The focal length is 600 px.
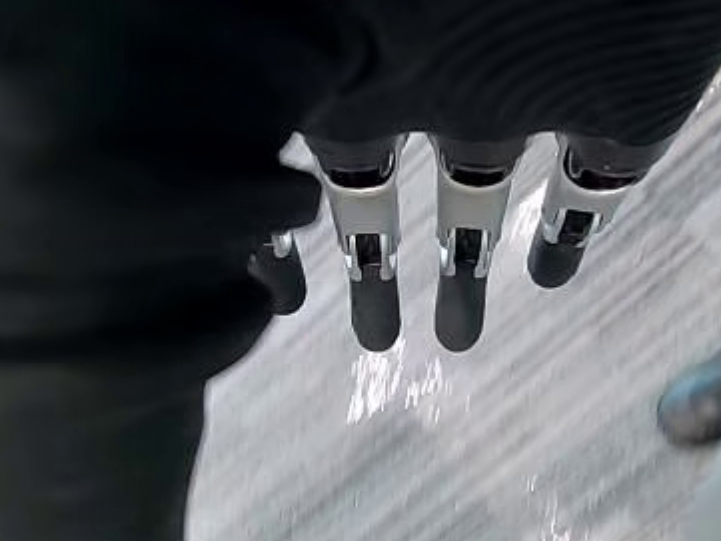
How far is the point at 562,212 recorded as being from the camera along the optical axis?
144 millimetres

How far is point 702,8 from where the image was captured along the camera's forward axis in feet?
0.21

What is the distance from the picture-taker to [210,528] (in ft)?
2.07

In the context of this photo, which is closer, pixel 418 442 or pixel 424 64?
pixel 424 64

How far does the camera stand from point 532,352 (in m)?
0.53

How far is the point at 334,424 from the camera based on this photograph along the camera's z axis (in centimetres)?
59.4

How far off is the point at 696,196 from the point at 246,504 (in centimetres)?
52.4

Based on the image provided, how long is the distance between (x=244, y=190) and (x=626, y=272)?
1.706ft

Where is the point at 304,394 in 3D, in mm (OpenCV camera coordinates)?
(-58, 127, 615)

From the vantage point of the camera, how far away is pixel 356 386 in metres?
0.59

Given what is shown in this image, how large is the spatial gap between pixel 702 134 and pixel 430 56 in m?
0.54

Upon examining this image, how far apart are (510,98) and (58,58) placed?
48mm

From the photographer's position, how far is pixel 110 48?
1.75 inches

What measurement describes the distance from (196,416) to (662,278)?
0.52 meters

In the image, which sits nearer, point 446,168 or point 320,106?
point 320,106

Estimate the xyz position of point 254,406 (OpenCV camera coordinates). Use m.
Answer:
(-0.112, 0.144, 0.636)

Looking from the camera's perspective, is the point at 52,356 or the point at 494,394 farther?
the point at 494,394

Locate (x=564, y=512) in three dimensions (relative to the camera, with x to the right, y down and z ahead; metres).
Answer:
(0.178, 0.212, 0.492)

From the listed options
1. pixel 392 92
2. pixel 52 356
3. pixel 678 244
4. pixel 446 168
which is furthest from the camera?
pixel 678 244

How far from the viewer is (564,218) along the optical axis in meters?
0.14

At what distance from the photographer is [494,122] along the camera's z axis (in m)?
0.08

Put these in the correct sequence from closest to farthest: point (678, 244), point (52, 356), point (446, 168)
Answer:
point (52, 356), point (446, 168), point (678, 244)

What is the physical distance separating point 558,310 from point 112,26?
52.5cm
